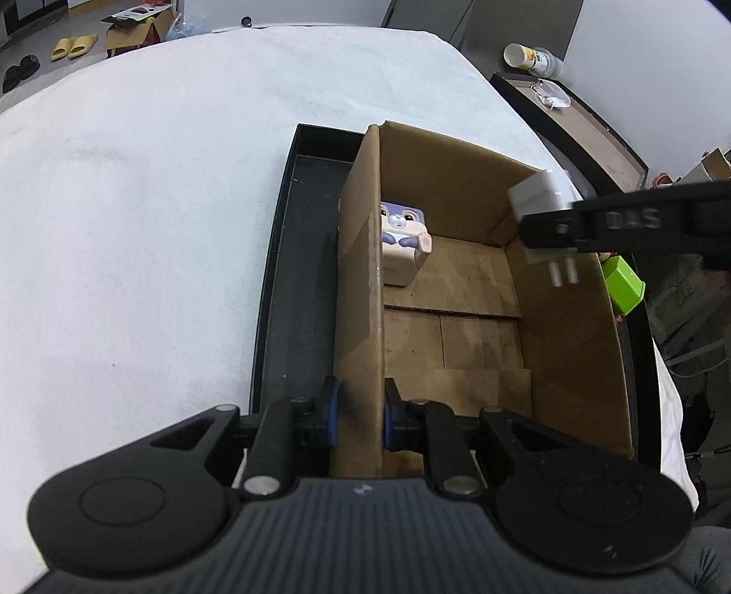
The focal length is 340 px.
| the surface at column 136, row 333 observed depth (mm) | 191 |
| the surface at column 479, row 437 camera distance (mm) | 90 |
| depth gap the surface at column 550, row 42 vs the surface at column 410, row 386 (mm) | 386 |
| the surface at column 230, row 349 camera distance (mm) | 205 |
| the surface at column 136, row 333 / the surface at column 440, row 131 distance (mm) | 364 |
| Distance (the surface at column 230, row 349, the surface at column 410, row 386) (mm) | 117 |
| the surface at column 440, row 131 depth (mm) | 353 |
